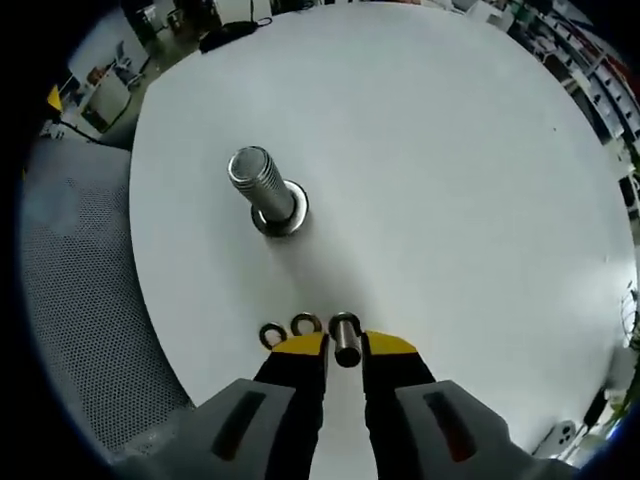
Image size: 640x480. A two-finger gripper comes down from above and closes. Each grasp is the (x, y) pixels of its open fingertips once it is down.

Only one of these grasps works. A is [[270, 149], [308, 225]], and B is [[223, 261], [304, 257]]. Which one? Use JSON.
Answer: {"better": "A", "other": "misses"}

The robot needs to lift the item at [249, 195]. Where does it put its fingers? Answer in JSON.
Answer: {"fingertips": [[239, 221], [302, 172]]}

